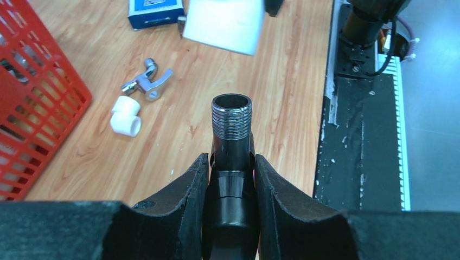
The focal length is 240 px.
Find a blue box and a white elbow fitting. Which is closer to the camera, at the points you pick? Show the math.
Blue box: pixel (151, 13), depth ≈ 47.6 cm
White elbow fitting: pixel (125, 120), depth ≈ 36.6 cm
Depths: 36.6 < 47.6
Answer: white elbow fitting
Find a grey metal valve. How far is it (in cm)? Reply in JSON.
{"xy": [142, 83], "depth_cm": 40.7}
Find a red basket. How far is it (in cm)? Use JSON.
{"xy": [45, 95], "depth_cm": 32.0}
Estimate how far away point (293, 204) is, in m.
0.08
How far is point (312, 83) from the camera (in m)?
0.42
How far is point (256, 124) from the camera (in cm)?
39.1
